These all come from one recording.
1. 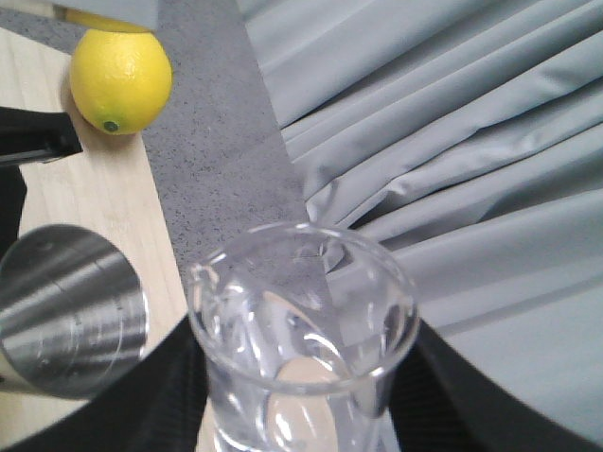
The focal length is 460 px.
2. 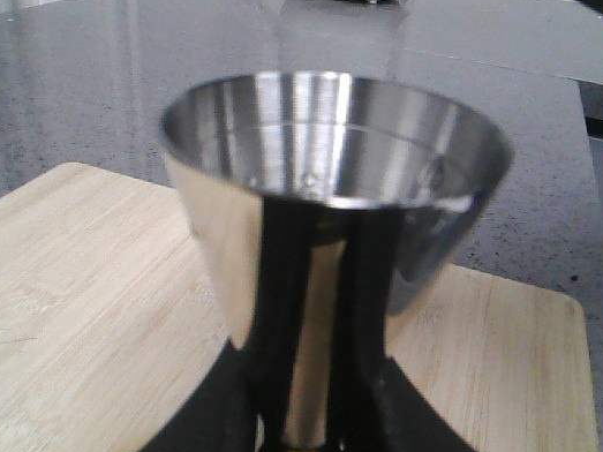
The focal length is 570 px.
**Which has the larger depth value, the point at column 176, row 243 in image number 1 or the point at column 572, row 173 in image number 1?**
The point at column 572, row 173 in image number 1, it's more distant.

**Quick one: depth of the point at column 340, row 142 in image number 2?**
The depth is 12.0 centimetres.

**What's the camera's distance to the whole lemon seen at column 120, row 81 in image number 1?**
29.1 centimetres.

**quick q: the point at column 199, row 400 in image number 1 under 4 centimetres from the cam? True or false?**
False.

